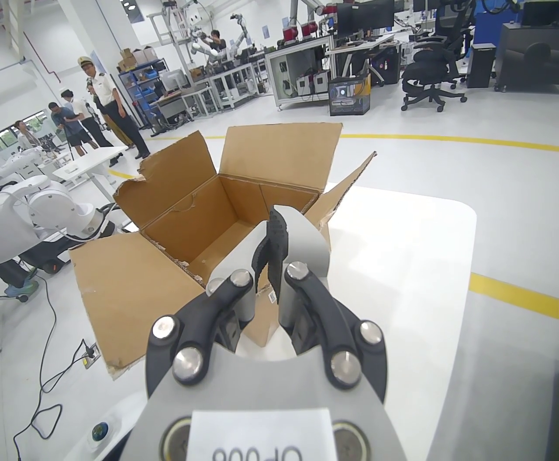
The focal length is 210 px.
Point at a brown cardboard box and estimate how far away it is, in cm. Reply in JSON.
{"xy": [193, 213], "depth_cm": 51.7}
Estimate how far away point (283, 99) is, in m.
3.506
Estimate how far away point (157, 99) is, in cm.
448.0
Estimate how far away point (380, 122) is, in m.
2.279
